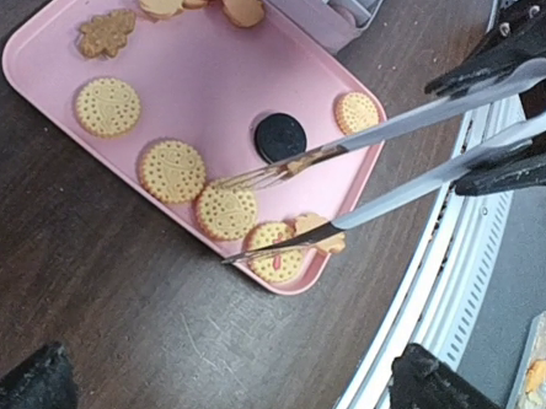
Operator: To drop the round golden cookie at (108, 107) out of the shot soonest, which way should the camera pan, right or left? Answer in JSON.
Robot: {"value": "right"}
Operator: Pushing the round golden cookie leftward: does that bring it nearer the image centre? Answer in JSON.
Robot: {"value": "no"}
